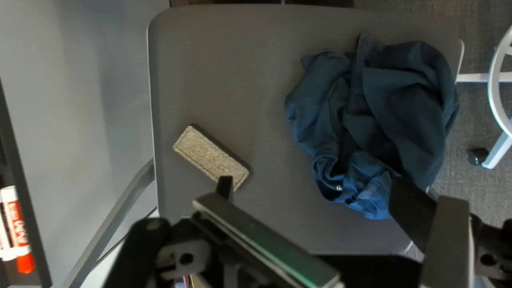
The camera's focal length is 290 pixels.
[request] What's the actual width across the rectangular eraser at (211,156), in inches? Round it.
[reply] About 2 in.
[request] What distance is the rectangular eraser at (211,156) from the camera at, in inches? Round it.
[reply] 19 in, roughly.
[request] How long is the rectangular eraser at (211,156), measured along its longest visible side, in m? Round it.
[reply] Somewhere around 0.13 m.
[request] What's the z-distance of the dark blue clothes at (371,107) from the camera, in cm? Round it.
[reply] Close to 42 cm.
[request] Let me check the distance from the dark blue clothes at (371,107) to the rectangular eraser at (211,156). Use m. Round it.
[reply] 0.26 m or so.
